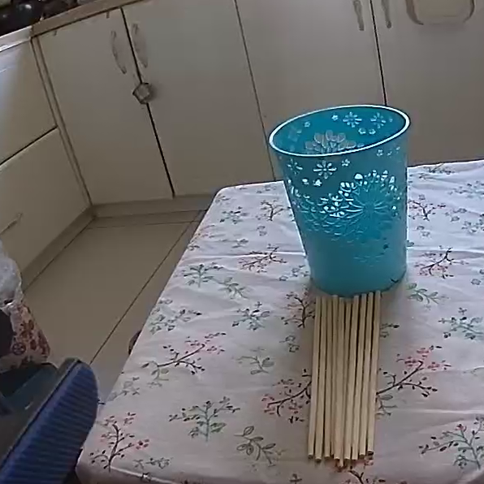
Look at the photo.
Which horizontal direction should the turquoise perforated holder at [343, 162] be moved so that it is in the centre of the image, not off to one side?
left

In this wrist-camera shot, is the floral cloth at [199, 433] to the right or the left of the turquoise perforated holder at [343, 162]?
left

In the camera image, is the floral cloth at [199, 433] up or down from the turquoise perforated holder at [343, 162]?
down

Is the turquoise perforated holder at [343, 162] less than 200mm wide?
yes

